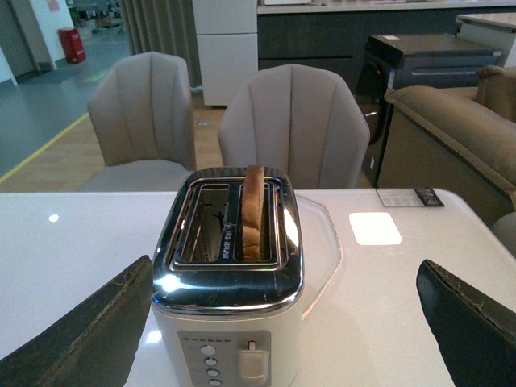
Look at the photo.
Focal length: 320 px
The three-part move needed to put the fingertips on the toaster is 3.2cm left, 16.0cm down and 10.8cm forward.
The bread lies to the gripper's left.
